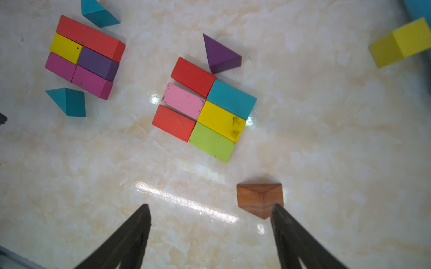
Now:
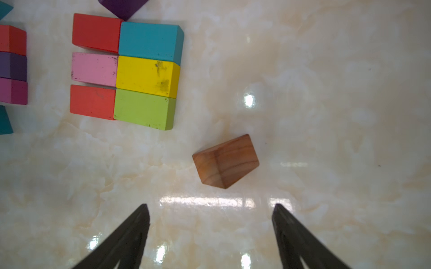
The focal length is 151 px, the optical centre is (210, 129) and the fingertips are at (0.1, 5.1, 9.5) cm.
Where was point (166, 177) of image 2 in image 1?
[211, 193]
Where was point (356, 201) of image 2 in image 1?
[340, 249]
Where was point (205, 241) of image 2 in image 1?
[228, 248]
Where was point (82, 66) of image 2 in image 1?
[173, 96]
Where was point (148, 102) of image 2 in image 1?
[219, 140]
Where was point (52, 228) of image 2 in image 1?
[97, 203]
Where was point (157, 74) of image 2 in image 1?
[232, 124]
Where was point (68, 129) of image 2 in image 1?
[139, 131]
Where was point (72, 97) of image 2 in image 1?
[157, 114]
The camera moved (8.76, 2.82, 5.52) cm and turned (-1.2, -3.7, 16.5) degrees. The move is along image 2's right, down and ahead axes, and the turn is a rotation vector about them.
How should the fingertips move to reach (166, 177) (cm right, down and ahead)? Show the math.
Same point in image 1: (211, 193)
Lens distortion: small
Corrected for the turn = (211, 193) rotated by (1.2, 3.7, -16.5) degrees = (238, 185)
Disparity in x = 238 − 166 = 72 px
Pixels from centre = 238 − 210 = 28 px
Depth = (focal length × move right − pixels from centre × move ahead) ÷ disparity = (151 × 8.76 − 28 × 5.52) ÷ 72 = (1322.76 − 154.56) ÷ 72 = 1168.2 ÷ 72 = 16.2 cm
Right of the camera ≈ -4.7 cm
Down from the camera ≈ 4.8 cm
Offset = (right, down, depth) − fingertips = (-4.7, 4.8, 16.2) − (0.1, 5.1, 9.5) = (-4.8, -0.3, 6.7) cm
Between the fingers? no
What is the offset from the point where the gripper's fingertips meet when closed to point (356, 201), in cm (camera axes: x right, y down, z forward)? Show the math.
Same point in image 1: (340, 249)
Lens distortion: small, but non-square pixels can throw off triangulation
Depth by eye ≈ 12.6 cm
Right of the camera ≈ 12.2 cm
Down from the camera ≈ 5.7 cm
Offset = (right, down, depth) − fingertips = (12.2, 5.7, 12.6) − (0.1, 5.1, 9.5) = (12.1, 0.6, 3.1) cm
Between the fingers? no
